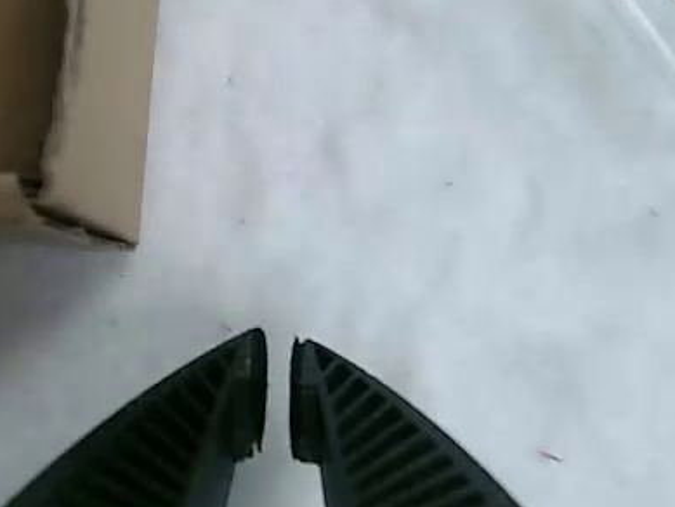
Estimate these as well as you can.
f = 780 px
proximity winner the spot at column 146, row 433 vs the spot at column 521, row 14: spot at column 146, row 433
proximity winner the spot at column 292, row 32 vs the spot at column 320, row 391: spot at column 320, row 391
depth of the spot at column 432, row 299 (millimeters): 155
